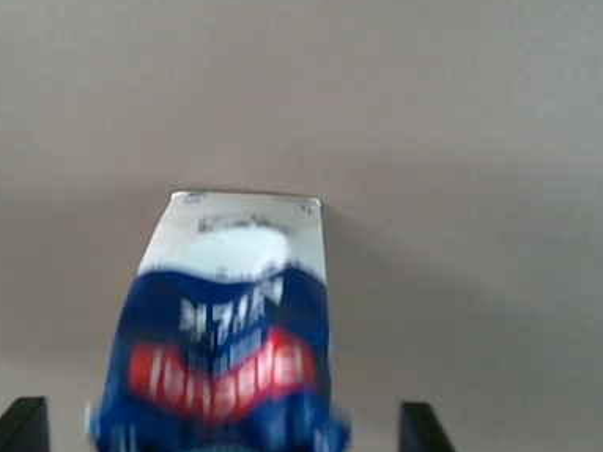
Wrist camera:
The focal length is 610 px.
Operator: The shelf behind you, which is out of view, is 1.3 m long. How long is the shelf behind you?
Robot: 1.3 m
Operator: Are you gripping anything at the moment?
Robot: No, my fingers are open and don't appear to be gripping anything.
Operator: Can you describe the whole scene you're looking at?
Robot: I see a single blurry package with a white end, a dark blue body and a red band, set against a plain greyish-beige surface. Soft shadows fall around it. The dark tips of my gripper show at the bottom of the view, one on each side of the package.
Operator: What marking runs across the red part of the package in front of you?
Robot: Blurry pale lettering
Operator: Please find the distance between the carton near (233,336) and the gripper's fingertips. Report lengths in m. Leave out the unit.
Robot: 0.022
